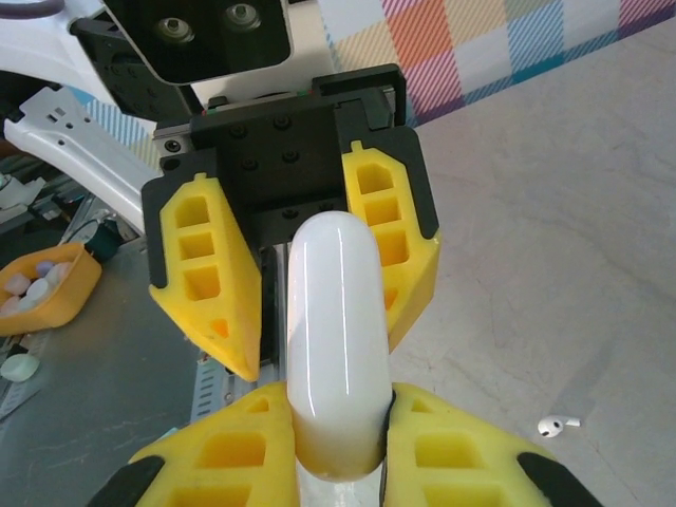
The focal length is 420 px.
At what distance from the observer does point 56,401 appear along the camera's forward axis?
60.4cm

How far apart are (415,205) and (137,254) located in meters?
0.774

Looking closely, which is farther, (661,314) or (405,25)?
(405,25)

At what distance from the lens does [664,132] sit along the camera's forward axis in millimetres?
483

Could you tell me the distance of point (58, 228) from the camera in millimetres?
1159

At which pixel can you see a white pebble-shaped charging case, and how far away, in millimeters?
[335,338], 79 millimeters

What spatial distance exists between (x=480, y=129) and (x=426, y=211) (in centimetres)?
56.5

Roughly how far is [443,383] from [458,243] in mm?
178

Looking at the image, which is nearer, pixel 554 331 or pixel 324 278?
pixel 324 278

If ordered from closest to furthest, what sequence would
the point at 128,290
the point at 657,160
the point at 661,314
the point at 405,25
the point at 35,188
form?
the point at 661,314, the point at 657,160, the point at 405,25, the point at 128,290, the point at 35,188

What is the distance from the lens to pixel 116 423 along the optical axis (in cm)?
52.9

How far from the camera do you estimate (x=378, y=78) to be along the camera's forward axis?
15.4 centimetres

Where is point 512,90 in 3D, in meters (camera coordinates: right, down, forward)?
(0.286, -0.262, 0.656)

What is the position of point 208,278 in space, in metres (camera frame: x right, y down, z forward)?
(-0.038, 0.007, 0.127)

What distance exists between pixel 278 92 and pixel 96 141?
0.314 metres

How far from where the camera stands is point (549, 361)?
36.9 centimetres

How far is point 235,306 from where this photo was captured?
0.121 meters

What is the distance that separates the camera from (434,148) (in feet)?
2.094
